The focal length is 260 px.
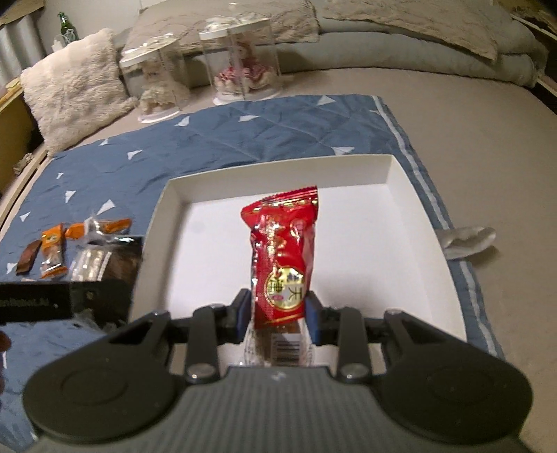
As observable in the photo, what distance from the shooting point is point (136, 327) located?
79mm

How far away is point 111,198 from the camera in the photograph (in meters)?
0.438

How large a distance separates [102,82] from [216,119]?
525mm

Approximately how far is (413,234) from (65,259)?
56.5 cm

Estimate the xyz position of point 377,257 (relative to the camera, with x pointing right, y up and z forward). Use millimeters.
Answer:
(118, -25, 293)

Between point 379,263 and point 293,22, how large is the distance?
805 mm

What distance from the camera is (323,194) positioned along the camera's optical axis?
14.23 inches

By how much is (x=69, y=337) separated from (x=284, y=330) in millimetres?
355

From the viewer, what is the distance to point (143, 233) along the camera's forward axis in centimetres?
37.1

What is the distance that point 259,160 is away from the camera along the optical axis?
1.403ft

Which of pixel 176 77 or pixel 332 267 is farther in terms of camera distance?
pixel 176 77

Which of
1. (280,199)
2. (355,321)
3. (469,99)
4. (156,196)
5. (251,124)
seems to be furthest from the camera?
(469,99)

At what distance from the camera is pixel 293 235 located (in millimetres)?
144

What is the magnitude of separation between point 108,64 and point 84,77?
0.104 metres

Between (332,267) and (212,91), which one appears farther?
(212,91)

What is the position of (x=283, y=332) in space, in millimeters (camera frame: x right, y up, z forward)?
(3, -49, 127)

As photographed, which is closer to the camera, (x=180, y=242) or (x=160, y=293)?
(x=160, y=293)

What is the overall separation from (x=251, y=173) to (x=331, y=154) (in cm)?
15.3

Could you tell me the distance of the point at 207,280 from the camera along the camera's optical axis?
11.94 inches

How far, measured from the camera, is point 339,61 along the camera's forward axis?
0.703 meters

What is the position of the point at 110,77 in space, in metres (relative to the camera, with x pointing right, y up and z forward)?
(-0.578, 0.546, 0.619)

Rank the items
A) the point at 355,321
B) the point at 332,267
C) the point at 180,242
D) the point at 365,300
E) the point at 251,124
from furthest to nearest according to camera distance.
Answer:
1. the point at 251,124
2. the point at 180,242
3. the point at 332,267
4. the point at 365,300
5. the point at 355,321

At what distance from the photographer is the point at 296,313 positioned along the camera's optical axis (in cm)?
12.8
